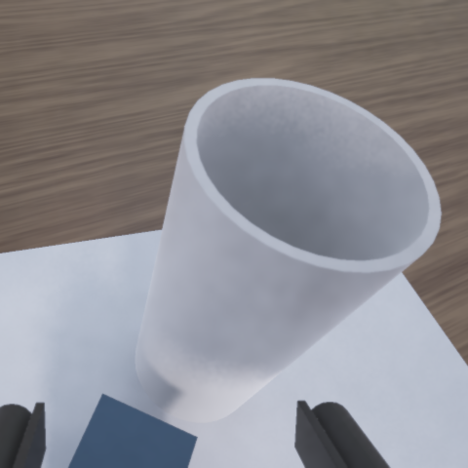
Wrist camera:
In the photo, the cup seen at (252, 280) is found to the right of the gripper.
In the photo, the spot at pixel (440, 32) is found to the right of the gripper.
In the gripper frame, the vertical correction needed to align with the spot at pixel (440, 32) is six inches up.
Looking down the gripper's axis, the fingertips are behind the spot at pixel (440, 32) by thirteen inches.
